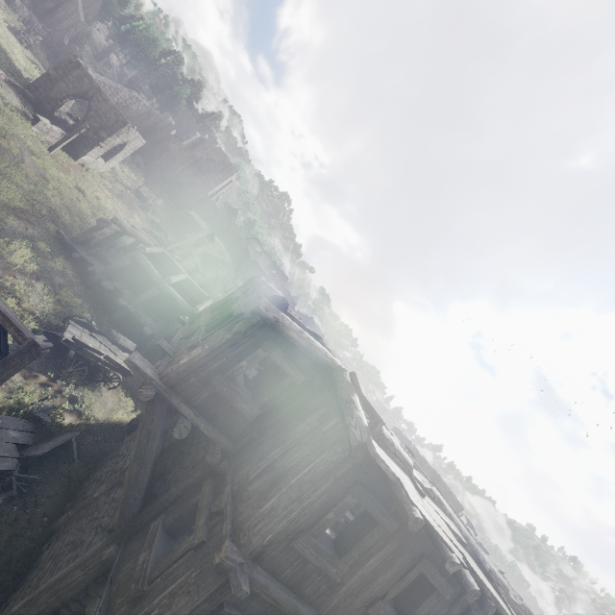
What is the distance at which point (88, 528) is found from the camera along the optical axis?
7.39 metres

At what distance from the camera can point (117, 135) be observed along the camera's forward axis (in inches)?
1073

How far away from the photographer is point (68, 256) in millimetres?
16719

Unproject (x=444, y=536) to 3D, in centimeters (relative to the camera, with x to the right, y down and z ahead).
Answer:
(203, 339, 455)

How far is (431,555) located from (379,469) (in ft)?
8.82

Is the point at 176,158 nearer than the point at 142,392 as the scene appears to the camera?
No

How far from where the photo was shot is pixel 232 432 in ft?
22.3

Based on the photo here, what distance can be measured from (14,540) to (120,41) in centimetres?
10462

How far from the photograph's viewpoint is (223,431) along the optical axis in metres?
6.74

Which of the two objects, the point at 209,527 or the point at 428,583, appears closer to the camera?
the point at 209,527

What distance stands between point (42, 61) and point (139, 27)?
59805 millimetres

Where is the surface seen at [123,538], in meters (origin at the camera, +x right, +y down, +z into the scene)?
(-3.87, 4.86, 6.46)

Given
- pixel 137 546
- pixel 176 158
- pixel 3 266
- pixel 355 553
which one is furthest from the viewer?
pixel 176 158

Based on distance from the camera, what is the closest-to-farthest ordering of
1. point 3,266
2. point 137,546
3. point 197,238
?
point 137,546, point 3,266, point 197,238

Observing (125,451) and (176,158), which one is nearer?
(125,451)

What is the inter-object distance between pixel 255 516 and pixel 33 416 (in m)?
9.19

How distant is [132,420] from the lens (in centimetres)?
1327

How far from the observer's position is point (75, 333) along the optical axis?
12.7 m

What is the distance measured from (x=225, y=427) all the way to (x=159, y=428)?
1317 mm

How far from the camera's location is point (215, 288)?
21953 mm

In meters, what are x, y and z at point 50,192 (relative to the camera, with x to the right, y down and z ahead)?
(-15.31, -6.84, 18.31)

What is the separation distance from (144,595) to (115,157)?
119ft

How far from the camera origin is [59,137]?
24578 millimetres
